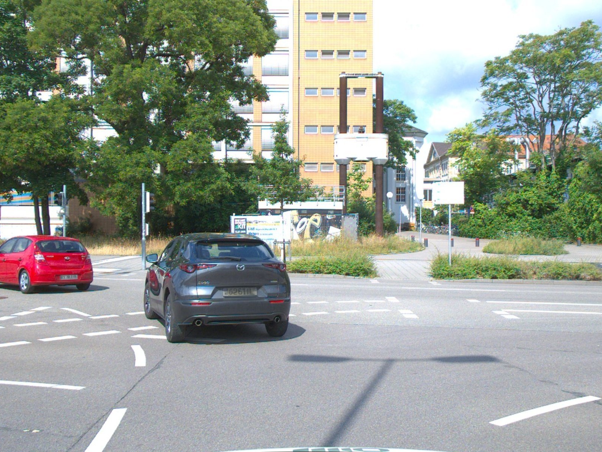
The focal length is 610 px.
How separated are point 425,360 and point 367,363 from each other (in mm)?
781

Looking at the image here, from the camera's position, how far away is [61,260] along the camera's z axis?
15689 mm

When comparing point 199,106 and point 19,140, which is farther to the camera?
point 199,106

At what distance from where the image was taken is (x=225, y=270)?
320 inches

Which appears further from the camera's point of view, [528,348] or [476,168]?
[476,168]

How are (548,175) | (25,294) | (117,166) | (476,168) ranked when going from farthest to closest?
1. (476,168)
2. (548,175)
3. (117,166)
4. (25,294)

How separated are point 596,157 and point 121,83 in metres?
23.6

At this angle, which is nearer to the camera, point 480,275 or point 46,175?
point 480,275

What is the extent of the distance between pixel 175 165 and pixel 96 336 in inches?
1035

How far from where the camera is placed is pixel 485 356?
299 inches

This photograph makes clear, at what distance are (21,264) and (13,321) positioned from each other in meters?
5.44

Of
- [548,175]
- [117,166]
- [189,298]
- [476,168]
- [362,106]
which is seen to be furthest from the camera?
[362,106]

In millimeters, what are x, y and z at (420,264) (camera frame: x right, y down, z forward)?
(5150, 1580, 26076)

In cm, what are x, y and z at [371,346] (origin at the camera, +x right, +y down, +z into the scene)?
(98, 160, 846)

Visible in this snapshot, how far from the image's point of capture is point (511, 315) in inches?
466

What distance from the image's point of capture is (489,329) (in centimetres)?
996

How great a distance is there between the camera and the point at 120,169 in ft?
109

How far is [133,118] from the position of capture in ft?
111

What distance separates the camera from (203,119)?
118ft

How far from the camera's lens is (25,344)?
8.63 m

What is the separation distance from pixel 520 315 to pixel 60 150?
2697cm

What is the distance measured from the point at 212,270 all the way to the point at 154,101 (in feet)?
91.0

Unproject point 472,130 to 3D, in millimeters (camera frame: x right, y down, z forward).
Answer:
(17121, -9114, 60408)
